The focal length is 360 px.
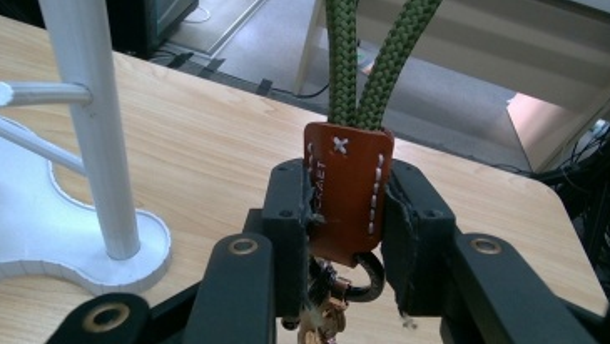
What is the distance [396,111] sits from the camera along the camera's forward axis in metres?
1.748

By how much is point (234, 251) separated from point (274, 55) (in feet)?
6.166

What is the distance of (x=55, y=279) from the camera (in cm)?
22.5

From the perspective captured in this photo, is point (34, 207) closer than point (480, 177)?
Yes

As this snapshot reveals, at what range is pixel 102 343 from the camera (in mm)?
52

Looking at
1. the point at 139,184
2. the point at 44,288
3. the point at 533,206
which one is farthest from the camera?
the point at 533,206

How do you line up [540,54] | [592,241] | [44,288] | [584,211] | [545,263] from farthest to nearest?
[540,54] → [584,211] → [592,241] → [545,263] → [44,288]

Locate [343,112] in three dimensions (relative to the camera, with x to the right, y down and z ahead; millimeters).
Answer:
(9, -14, 84)

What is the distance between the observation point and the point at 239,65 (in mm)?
1698

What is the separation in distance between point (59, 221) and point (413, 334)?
249 mm

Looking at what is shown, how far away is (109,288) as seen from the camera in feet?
0.714

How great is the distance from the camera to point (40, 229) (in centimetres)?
23.2

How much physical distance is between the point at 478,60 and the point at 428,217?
4.946ft

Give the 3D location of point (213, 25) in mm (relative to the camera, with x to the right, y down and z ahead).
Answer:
(-484, -771, 1917)

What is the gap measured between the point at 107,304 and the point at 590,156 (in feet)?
4.808

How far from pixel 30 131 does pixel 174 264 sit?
0.176 m

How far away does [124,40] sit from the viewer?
4.913 feet

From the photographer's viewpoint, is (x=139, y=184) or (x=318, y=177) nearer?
(x=318, y=177)

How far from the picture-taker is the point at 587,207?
3.941ft

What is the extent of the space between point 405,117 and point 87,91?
66.73 inches

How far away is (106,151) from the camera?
0.566 feet

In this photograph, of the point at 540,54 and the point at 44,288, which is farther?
the point at 540,54

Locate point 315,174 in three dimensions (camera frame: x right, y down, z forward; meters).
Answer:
(0.002, 0.001, 0.086)
